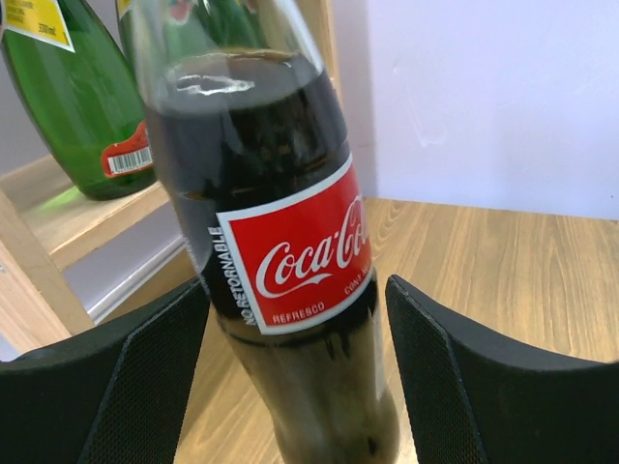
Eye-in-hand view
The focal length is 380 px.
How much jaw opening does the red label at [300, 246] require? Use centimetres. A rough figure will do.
about 4 centimetres
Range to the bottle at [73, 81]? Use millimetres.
about 217 millimetres
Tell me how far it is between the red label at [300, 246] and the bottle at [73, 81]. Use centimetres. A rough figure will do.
about 20 centimetres
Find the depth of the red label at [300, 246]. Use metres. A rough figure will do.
about 0.11 metres
